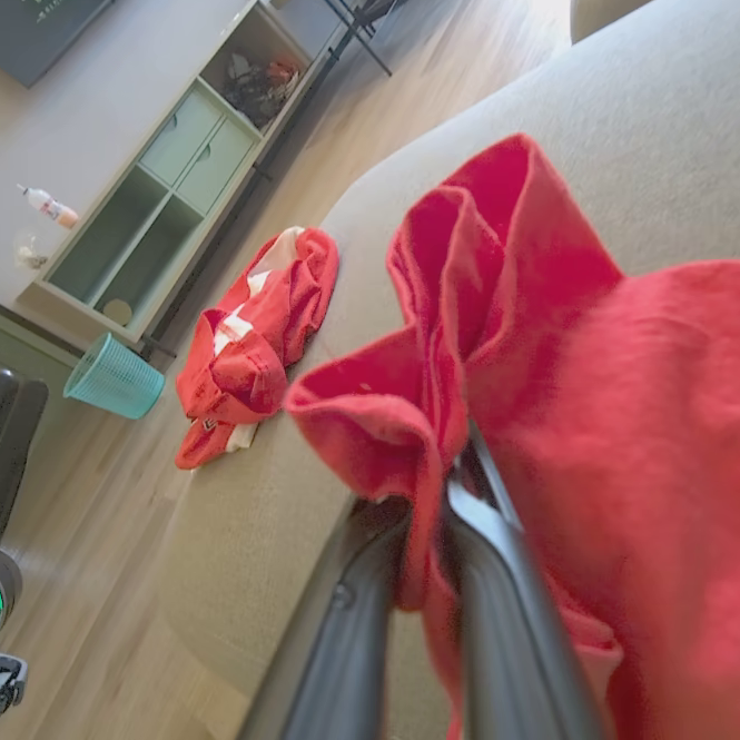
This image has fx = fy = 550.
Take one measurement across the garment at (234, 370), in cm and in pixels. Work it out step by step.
Physical size: about 23.7 cm
Edges: (186, 467), (306, 228)
Apparent size = sqrt((306 - 186)^2 + (467 - 228)^2) = 267 px
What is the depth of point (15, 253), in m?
2.011
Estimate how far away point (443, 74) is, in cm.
171.0
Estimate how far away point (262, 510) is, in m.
0.371
